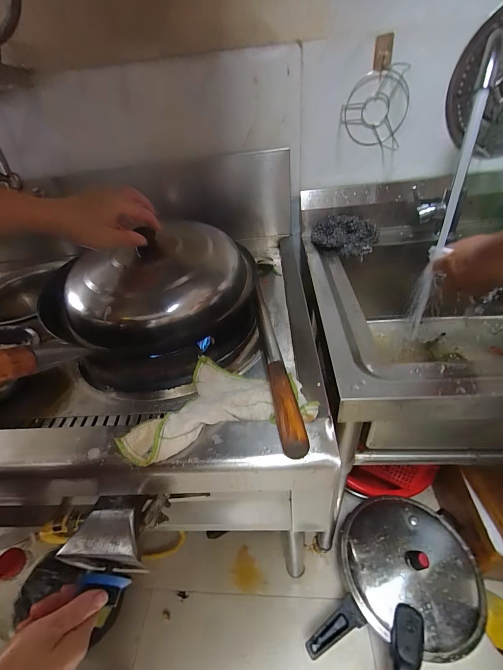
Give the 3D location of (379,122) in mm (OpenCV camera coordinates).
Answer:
(287, -475, 656)

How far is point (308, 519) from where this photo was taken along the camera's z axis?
1.457ft

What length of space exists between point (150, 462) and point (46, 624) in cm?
16.9

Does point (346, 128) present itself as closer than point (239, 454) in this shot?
No

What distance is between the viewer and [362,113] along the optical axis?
2.103 ft

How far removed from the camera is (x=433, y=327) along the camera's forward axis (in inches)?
32.71

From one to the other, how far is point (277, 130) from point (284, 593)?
1.238m

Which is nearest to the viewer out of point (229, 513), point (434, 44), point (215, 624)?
point (229, 513)

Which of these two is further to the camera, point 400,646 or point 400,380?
point 400,646

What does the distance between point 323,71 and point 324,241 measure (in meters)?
0.338

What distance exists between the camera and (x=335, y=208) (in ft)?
2.476

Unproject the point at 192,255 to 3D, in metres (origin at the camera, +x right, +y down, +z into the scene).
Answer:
(-0.099, -0.134, 0.489)

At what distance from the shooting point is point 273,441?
1.056 feet

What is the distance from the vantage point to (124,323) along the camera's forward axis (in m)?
0.411

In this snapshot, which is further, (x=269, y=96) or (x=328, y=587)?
(x=328, y=587)

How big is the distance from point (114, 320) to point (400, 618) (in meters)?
0.822

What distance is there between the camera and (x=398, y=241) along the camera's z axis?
2.380ft

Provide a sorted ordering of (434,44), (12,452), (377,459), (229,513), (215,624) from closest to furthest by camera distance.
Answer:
(12,452) → (229,513) → (377,459) → (434,44) → (215,624)

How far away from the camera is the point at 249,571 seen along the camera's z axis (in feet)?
2.869

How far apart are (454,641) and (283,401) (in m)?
0.717

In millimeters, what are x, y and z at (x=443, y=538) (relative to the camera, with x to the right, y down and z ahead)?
(468, 498, 715)

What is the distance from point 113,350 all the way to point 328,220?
0.592 meters

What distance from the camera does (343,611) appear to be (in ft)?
2.199
